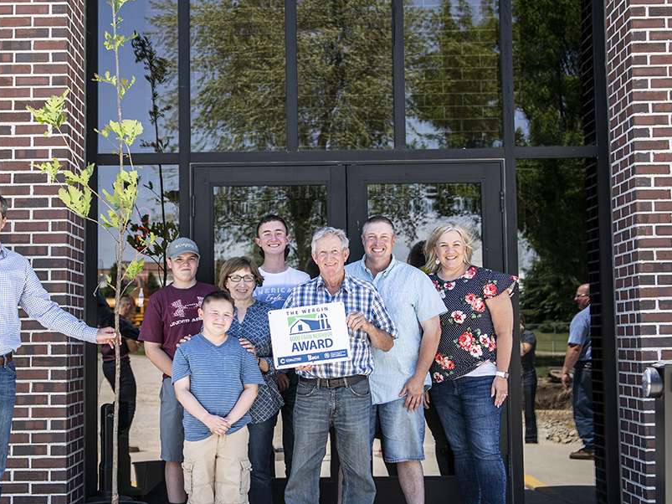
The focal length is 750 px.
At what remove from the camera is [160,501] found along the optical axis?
5207mm

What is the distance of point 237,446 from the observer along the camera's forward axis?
13.6 ft

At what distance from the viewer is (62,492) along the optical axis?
464 cm

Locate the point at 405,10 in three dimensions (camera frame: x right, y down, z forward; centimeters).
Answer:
(51, -180, 567)

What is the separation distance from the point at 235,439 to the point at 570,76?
3.67 m

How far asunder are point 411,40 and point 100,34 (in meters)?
2.32

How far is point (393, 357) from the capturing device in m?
4.59

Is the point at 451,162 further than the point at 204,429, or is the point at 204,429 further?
the point at 451,162

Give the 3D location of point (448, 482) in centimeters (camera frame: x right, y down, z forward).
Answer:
(79, 161, 526)

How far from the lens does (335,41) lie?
5.63m

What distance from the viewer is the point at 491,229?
5452 millimetres

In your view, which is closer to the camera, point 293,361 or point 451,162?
point 293,361

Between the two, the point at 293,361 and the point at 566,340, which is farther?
the point at 566,340

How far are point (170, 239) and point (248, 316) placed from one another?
1.16 meters

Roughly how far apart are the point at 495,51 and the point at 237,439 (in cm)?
343

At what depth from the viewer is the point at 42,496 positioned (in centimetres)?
462

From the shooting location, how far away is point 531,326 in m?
5.51

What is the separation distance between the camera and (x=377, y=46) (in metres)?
5.64

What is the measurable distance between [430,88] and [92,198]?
2.63 metres

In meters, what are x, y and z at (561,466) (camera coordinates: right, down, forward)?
(1.60, 1.54, 5.44)

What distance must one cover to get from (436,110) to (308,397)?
2436 millimetres
